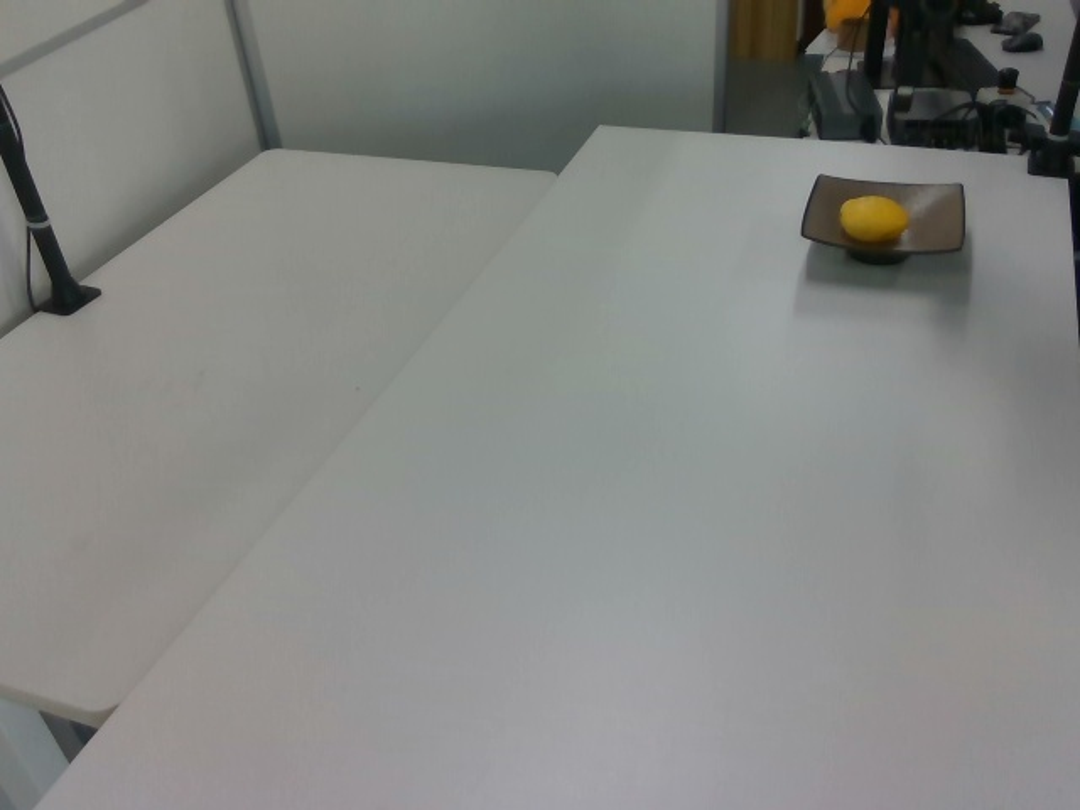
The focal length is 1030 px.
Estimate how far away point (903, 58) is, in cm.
117.6
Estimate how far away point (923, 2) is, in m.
1.162
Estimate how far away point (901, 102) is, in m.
1.228
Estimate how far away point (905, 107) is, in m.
1.229
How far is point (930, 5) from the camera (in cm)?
116.4
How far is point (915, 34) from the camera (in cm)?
116.2
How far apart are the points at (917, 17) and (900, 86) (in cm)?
7.8
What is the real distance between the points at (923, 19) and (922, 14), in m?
0.007
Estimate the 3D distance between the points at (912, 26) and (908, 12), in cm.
1.7
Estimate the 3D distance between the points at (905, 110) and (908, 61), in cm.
7.5
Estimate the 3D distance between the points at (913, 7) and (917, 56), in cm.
5.5
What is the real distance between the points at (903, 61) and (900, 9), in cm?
6.0
